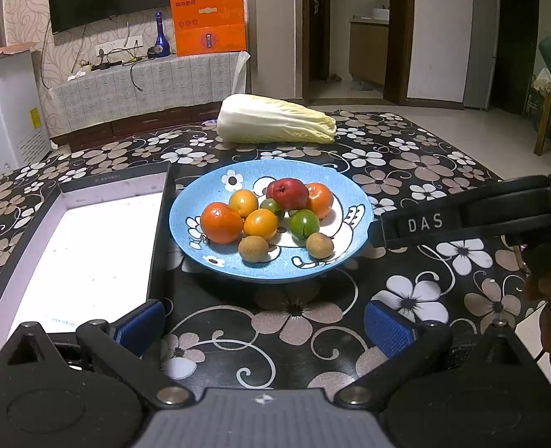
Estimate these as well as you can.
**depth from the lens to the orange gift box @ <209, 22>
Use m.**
1.46m

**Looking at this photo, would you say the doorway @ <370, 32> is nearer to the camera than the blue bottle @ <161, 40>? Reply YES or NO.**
NO

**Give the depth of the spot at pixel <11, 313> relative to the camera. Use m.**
0.21m

